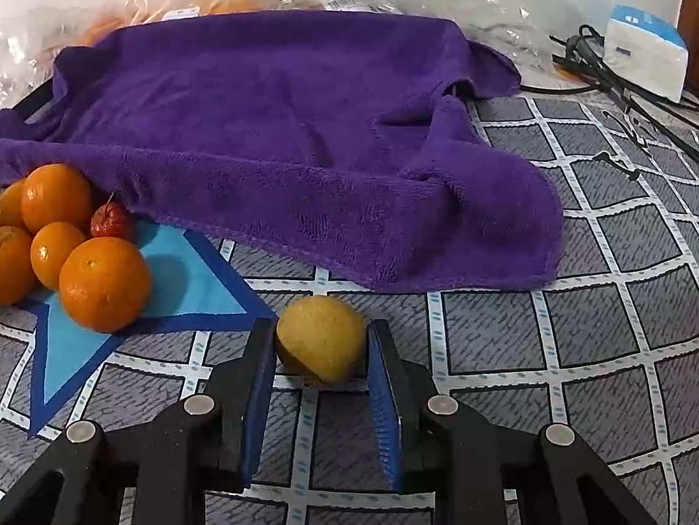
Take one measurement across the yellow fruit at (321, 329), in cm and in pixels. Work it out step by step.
Physical size ≈ 2.5 cm
Endpoints: (321, 295), (321, 383)
Apparent size = 383 - 295 = 88 px
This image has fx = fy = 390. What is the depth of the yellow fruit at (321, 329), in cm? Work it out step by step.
Distance = focal length · physical size / apparent size = 390 · 2.5 / 88 = 11.1 cm
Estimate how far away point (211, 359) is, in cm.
13.0
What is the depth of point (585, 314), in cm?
12.4
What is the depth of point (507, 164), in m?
0.14
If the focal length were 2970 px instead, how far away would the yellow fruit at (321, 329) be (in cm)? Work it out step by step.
Distance = focal length · physical size / apparent size = 2970 · 2.5 / 88 = 84.4 cm
